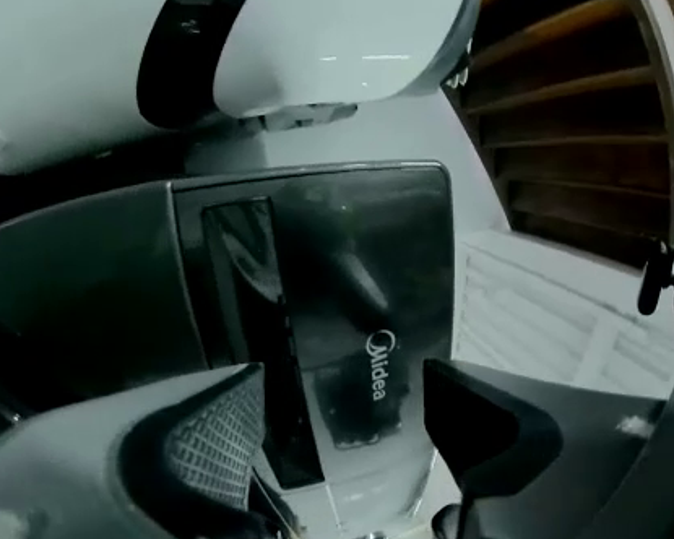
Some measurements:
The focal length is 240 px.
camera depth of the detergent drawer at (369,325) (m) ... 0.12
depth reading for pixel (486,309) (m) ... 2.41
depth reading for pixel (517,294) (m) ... 1.97
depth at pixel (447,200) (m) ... 0.12
